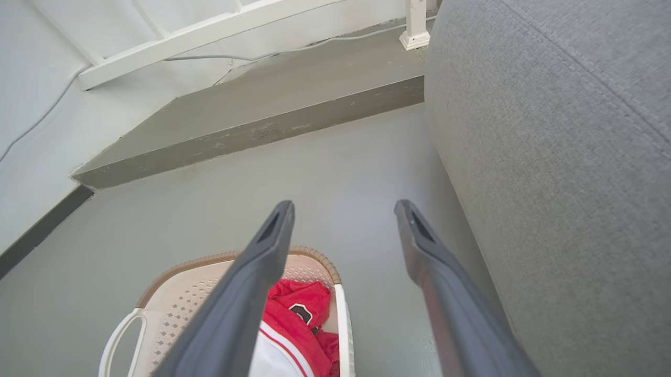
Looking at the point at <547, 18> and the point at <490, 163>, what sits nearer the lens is the point at <547, 18>.
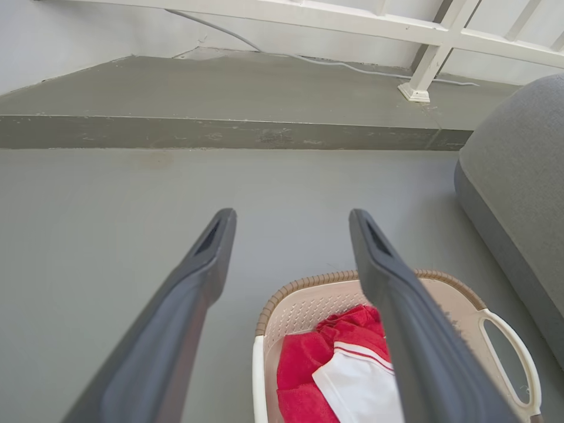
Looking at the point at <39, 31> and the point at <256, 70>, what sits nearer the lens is the point at <39, 31>.
